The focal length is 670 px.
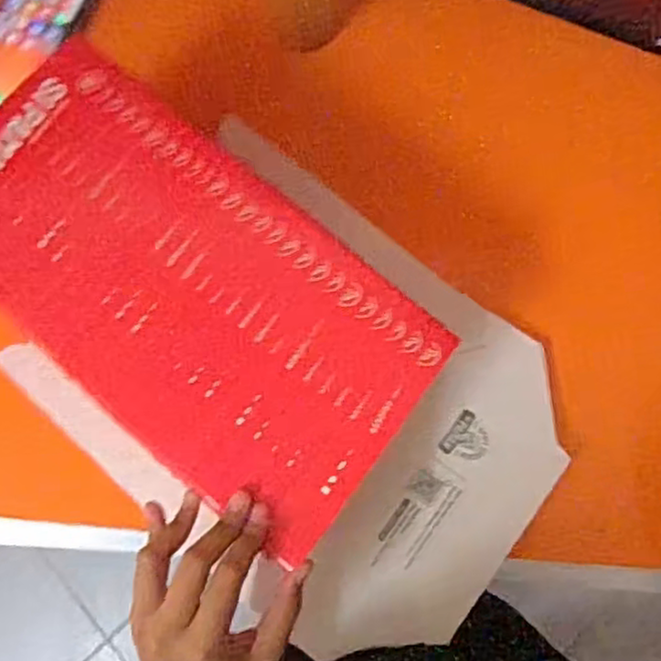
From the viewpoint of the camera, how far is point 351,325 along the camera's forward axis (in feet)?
1.407

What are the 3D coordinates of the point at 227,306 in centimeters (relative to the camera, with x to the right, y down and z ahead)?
(-6.7, -1.6, 43.5)

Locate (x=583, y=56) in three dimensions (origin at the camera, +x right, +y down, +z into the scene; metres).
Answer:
(0.237, -0.256, 0.613)

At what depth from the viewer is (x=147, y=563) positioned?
395 mm

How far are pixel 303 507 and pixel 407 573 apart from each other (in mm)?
137

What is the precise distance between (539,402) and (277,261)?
0.235m

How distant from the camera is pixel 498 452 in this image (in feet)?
1.699

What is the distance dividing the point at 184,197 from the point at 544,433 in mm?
319

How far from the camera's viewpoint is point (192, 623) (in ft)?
1.240

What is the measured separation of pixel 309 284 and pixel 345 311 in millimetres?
29

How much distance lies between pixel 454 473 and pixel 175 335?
238 millimetres

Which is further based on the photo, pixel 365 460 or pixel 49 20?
pixel 49 20

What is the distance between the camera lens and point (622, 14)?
1.858ft

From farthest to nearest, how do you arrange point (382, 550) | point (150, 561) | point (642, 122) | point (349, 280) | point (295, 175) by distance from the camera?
1. point (642, 122)
2. point (295, 175)
3. point (382, 550)
4. point (349, 280)
5. point (150, 561)

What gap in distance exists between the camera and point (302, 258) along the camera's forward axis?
435 mm

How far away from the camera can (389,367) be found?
1.384 ft

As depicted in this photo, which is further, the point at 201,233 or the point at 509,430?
the point at 509,430

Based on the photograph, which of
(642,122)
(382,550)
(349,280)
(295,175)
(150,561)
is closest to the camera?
(150,561)

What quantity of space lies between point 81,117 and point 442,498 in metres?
0.384

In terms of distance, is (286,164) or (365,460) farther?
(286,164)

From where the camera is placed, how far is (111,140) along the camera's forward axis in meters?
0.460

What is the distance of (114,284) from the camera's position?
0.439m

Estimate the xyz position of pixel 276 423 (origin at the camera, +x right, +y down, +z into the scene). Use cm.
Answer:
(-3.4, 5.8, 42.2)
